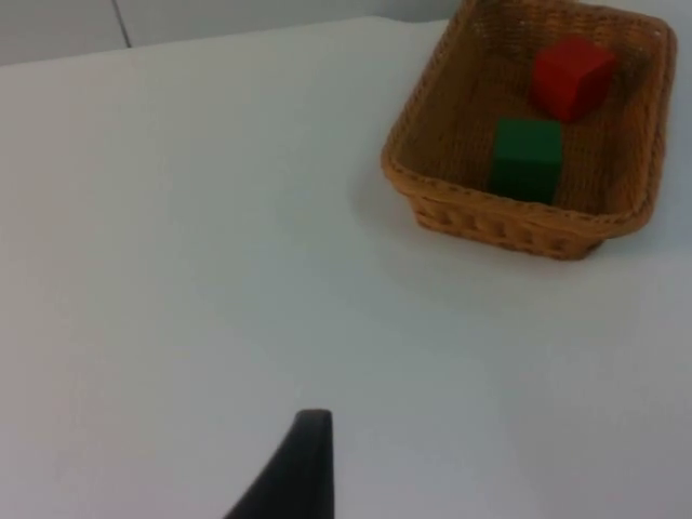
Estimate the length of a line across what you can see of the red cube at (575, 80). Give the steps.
Real size ≈ 7.3 cm
Edge pixels: (534, 60), (605, 96)
Size in pixels = √((605 − 534)² + (96 − 60)²) = 80 px
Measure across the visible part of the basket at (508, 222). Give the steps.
Real size ≈ 19.6 cm
Edge pixels: (410, 96), (665, 151)
Size in pixels = √((665 − 410)² + (151 − 96)²) = 261 px
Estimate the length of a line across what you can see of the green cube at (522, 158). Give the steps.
Real size ≈ 4.9 cm
Edge pixels: (493, 155), (560, 164)
Size in pixels = √((560 − 493)² + (164 − 155)²) = 68 px
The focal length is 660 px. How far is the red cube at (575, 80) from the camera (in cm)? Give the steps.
Distance from the camera = focal length × real size ÷ size in pixels = 660 × 7.3 ÷ 80 = 60.2 cm
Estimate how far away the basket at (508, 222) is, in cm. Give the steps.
Distance from the camera = focal length × real size ÷ size in pixels = 660 × 19.6 ÷ 261 = 49.6 cm
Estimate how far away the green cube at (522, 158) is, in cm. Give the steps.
Distance from the camera = focal length × real size ÷ size in pixels = 660 × 4.9 ÷ 68 = 47.6 cm
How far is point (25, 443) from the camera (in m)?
0.424
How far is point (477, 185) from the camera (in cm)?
55.0
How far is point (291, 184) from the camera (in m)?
0.572
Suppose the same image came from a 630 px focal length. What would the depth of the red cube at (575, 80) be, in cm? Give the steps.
Distance from the camera = focal length × real size ÷ size in pixels = 630 × 7.3 ÷ 80 = 57.5 cm
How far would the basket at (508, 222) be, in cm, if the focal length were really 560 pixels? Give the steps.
Distance from the camera = focal length × real size ÷ size in pixels = 560 × 19.6 ÷ 261 = 42.1 cm
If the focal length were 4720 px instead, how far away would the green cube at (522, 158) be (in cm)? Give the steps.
Distance from the camera = focal length × real size ÷ size in pixels = 4720 × 4.9 ÷ 68 = 340.1 cm
